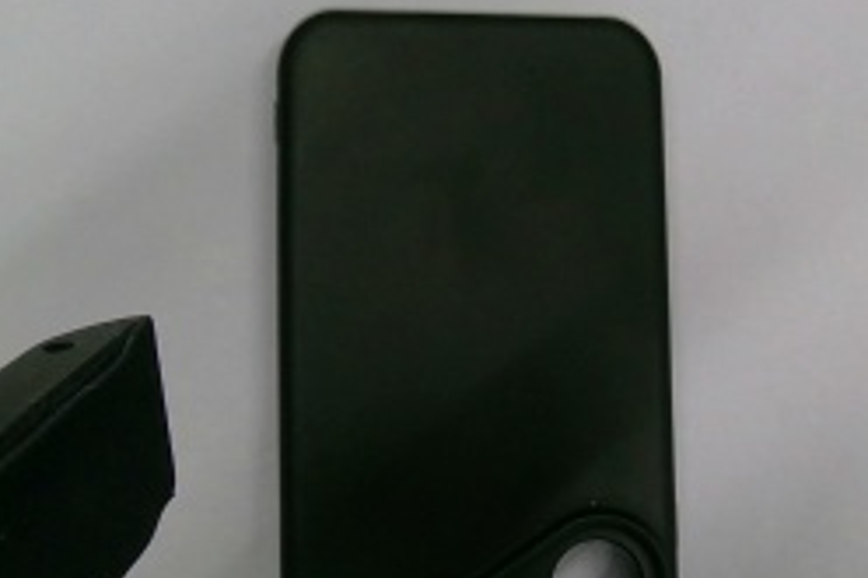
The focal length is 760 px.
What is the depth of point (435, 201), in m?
0.150
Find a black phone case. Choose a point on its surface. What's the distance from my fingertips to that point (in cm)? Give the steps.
Where the fingertips would meet: at (558, 387), depth: about 11.2 cm
Black phone case: at (477, 303), depth: about 15.0 cm
Ahead = object depth - fingertip depth = 15.0 - 11.2 = 3.8 cm
Right of the fingertips: about -1.2 cm
Down from the fingertips: about -1.4 cm
Straight-line distance = sqrt(ahead^2 + right^2 + down^2) = sqrt(3.8^2 + (-1.2)^2 + (-1.4)^2) = 4.2 cm
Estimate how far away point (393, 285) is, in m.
0.148
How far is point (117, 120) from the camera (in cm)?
15.4
